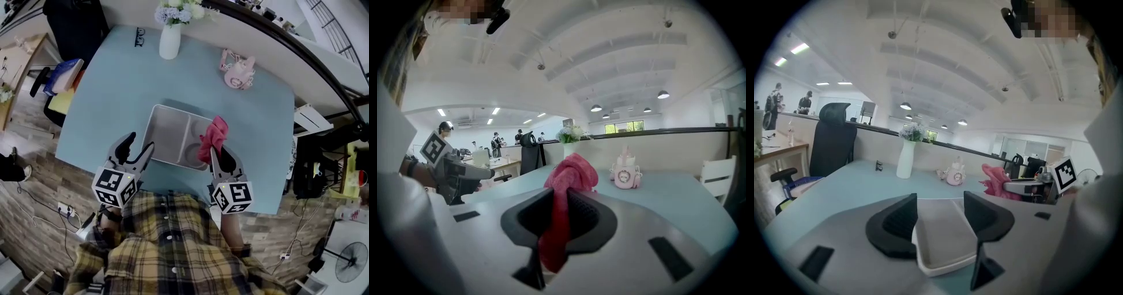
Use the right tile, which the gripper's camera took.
If I'm looking through this camera, how far away is the surface at 984,111? I need it in m. Tell me briefly. I'd say 4.32m.
In this picture, how far from the camera is the surface at 915,187? I need it in m. Tell me briefly. Around 0.44m.
Camera-to-surface at 986,127 range? I need it in m. Tell me briefly. 4.15m or so.
The surface at 865,120 — depth? I need it in m. Tell me briefly. Looks like 3.82m.
So how far away from us is the surface at 980,111 in this picture? I need it in m. Tell me briefly. About 4.61m from the camera.
So how far away from us is the surface at 866,109 in this picture? I need it in m. Tell me briefly. About 3.73m.
